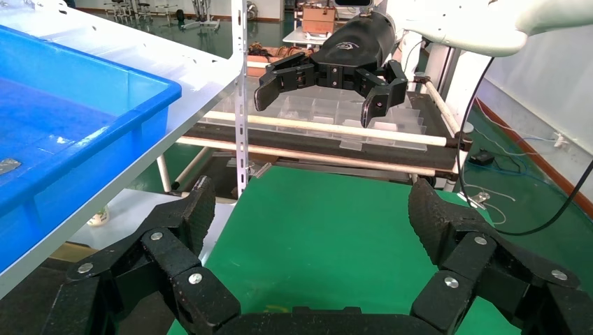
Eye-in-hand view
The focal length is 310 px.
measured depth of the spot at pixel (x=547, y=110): 255.3 centimetres
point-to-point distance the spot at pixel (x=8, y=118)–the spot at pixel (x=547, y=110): 333.3 centimetres
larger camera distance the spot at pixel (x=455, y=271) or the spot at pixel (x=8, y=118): the spot at pixel (x=8, y=118)
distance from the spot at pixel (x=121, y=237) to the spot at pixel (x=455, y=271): 83.5 centimetres
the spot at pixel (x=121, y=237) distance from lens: 75.4 centimetres
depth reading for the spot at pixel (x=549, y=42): 261.4 centimetres
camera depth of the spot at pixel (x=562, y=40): 248.7 centimetres
